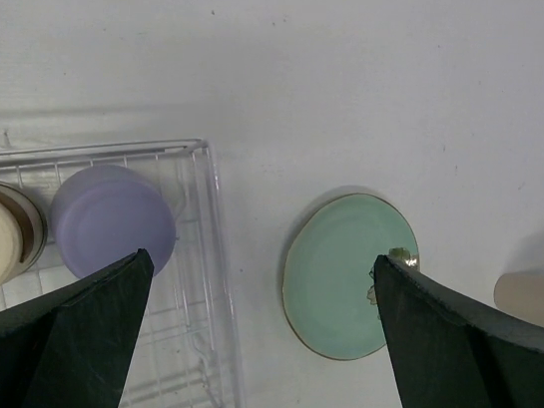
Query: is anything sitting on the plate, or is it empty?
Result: it's empty
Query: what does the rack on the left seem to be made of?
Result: clear plastic
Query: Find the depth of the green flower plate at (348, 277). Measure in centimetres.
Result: Around 47.5cm
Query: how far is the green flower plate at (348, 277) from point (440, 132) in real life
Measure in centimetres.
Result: Around 24.6cm
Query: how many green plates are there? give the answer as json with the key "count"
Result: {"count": 1}
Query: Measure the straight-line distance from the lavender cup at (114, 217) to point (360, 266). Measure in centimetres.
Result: Around 34.3cm
